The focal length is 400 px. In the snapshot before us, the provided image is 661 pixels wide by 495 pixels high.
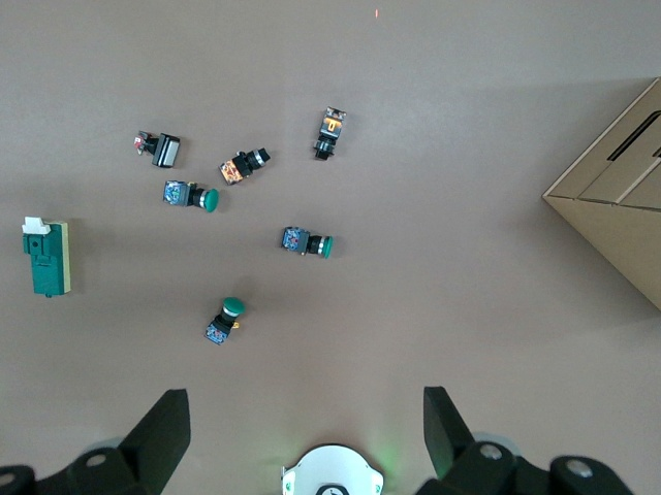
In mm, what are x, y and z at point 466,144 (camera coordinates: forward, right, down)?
(633, 212, -166)

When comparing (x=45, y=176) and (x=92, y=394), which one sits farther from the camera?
(x=92, y=394)

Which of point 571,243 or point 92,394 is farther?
point 92,394

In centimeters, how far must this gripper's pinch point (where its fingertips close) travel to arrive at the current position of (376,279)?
52.2

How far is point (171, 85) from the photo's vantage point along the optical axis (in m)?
0.618

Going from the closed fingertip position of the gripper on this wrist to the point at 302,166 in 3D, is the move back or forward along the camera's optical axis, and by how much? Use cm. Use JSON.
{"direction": "forward", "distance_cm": 47.8}

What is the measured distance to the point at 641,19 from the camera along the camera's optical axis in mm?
594

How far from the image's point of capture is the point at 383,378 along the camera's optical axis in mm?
715

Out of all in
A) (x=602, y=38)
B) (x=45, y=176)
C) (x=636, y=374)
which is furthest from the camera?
(x=636, y=374)

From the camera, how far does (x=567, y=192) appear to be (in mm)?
590

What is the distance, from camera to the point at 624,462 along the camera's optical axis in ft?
2.441

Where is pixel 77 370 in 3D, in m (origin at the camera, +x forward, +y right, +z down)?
(0.718, -0.462, 0.221)

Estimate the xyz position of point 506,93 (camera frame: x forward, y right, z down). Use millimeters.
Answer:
(616, 270, -243)

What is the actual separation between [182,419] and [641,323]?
81.0 cm

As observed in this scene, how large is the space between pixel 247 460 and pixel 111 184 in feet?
1.822

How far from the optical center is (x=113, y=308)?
69.3cm

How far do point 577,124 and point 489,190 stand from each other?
0.169m

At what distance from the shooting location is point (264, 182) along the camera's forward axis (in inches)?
25.46

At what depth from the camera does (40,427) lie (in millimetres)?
742

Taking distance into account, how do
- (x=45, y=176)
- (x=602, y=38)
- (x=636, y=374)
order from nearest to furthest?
(x=602, y=38)
(x=45, y=176)
(x=636, y=374)

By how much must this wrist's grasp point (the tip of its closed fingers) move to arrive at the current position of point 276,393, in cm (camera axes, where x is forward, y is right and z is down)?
(55.9, -9.2, 20.2)

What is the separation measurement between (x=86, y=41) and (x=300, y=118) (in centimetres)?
34.6

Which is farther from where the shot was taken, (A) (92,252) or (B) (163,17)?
(A) (92,252)

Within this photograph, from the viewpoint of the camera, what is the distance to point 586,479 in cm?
9.1

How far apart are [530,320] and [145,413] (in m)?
0.715

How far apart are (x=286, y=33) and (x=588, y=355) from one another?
29.22 inches

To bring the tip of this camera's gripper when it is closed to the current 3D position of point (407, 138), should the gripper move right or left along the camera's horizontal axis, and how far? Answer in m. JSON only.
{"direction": "right", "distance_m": 0.129}
